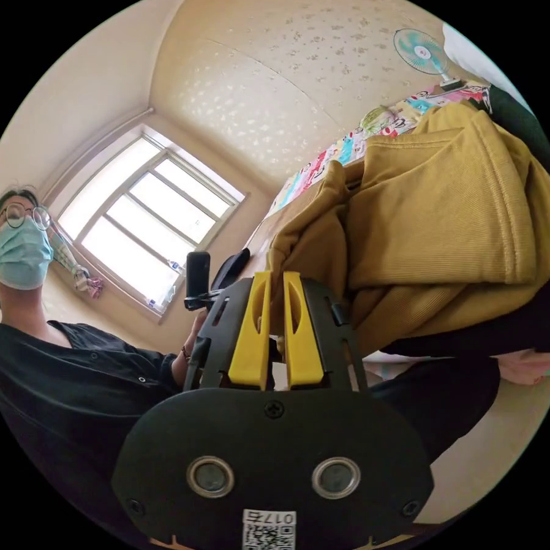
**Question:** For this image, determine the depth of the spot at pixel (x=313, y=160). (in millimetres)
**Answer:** Roughly 1640 millimetres

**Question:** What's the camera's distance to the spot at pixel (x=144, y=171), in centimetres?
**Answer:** Roughly 177.9 centimetres

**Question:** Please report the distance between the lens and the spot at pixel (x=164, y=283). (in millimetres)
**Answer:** Roughly 1732 millimetres

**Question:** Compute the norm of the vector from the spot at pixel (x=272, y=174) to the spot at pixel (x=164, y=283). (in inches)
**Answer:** Roughly 76.0 inches

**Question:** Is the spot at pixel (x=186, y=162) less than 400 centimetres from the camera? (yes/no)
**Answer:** Yes

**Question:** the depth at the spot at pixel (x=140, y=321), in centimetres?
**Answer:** Roughly 143.9 centimetres

